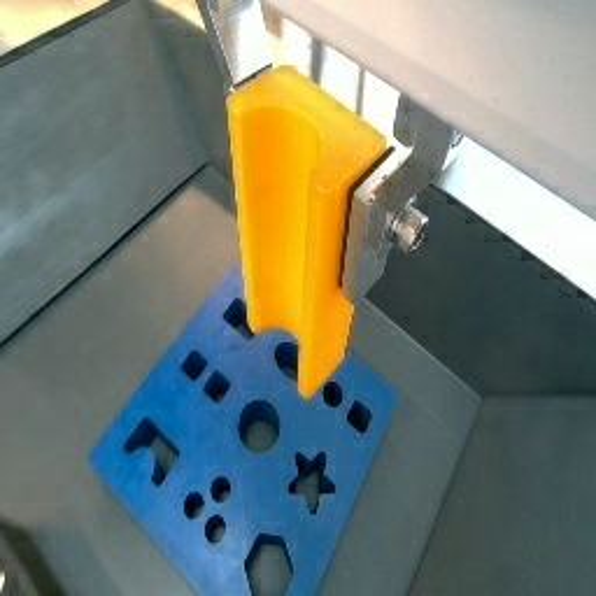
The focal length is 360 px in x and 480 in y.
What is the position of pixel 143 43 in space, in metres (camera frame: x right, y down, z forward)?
(-0.215, -0.278, 0.524)

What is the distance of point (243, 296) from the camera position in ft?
1.440

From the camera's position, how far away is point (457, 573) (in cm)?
33.9

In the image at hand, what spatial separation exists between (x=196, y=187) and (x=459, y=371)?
43.6 cm

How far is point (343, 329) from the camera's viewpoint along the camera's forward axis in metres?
0.164

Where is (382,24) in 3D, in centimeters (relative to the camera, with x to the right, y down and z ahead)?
(1.9, -4.2, 7.4)

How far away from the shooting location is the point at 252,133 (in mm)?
129

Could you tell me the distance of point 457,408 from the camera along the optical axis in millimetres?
447

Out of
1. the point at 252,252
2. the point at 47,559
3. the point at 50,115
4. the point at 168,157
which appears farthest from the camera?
the point at 168,157

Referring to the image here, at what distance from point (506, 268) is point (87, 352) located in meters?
0.490

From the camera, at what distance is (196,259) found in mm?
521

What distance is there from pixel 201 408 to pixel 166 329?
5.07 inches

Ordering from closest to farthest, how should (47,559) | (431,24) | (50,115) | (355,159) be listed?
(431,24) → (355,159) → (47,559) → (50,115)

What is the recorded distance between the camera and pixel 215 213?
0.561 metres

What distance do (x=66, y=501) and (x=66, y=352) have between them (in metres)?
0.138

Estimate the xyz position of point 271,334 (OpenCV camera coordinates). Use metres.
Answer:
(-0.023, 0.031, 0.420)

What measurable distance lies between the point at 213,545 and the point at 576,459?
0.344 metres

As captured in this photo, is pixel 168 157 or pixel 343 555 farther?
pixel 168 157

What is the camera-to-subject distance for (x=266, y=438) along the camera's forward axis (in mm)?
408

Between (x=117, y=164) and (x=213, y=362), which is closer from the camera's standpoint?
(x=213, y=362)

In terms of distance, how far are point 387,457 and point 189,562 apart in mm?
227

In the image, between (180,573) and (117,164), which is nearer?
(180,573)

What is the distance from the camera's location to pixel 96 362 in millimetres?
447
